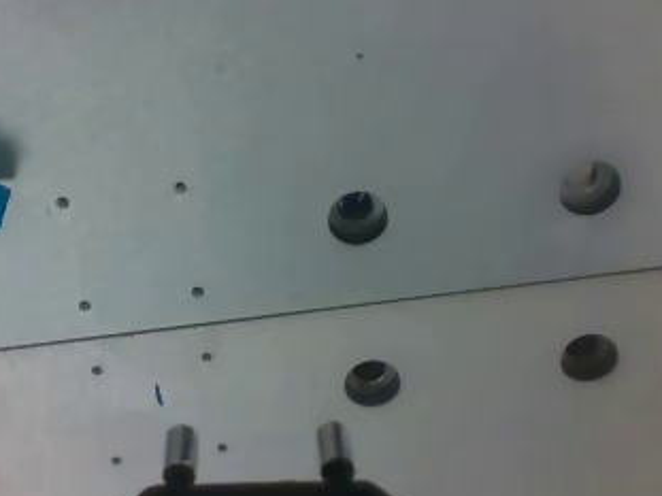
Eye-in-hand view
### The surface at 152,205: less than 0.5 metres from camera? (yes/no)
yes

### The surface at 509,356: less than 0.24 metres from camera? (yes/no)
no

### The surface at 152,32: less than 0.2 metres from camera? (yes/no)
no

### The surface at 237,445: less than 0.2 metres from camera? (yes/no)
no

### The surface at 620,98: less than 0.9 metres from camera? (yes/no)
yes

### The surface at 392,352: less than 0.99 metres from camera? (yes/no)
yes

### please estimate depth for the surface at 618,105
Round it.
0.39 metres

